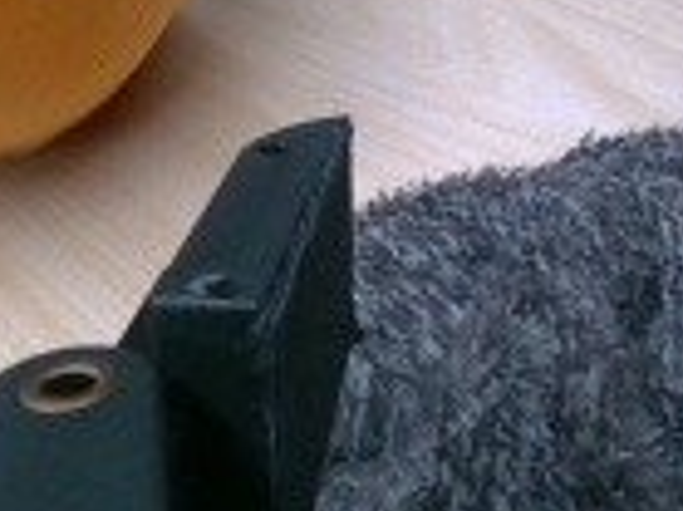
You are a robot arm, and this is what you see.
Say how far the spot at pixel column 611, row 243 is from the spot at pixel column 582, row 169. (in cm) It's about 1.8 cm.
Q: distance between the spot at pixel column 660, row 36 and the spot at pixel column 272, row 483? (in cm) ~18.6 cm
How far is the spot at pixel column 361, row 444 from me, looking through this camera? (in cm) It's about 15.4 cm away.
depth of the spot at pixel column 582, row 169
(in cm) That's 16.7 cm.
Tell me the distance from the viewpoint to the spot at pixel column 660, row 36. (in cm) Around 23.3 cm.
